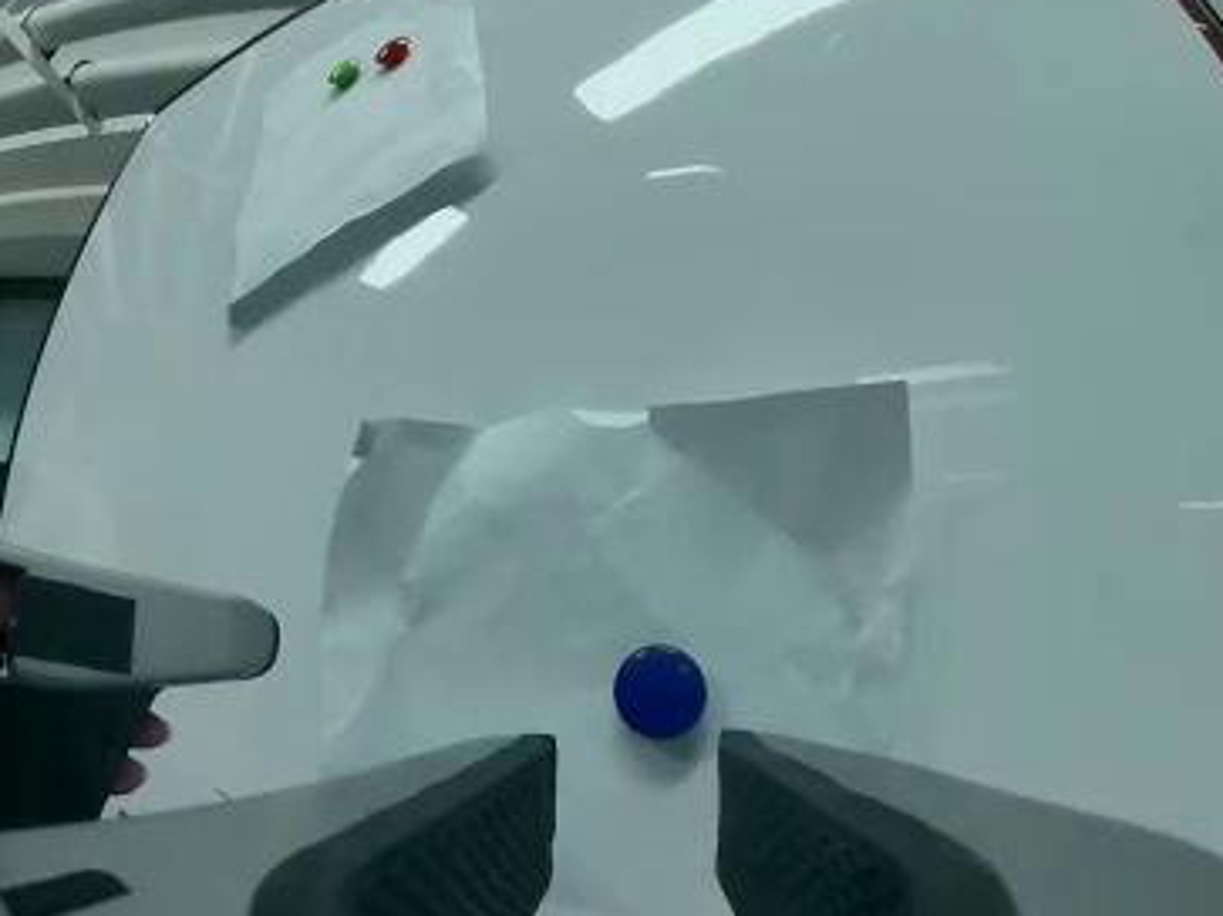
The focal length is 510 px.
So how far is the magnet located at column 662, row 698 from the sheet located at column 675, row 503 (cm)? 6.3 centimetres
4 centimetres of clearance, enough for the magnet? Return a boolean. True
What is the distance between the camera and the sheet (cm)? 16.8 centimetres
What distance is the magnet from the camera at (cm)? 15.0 centimetres
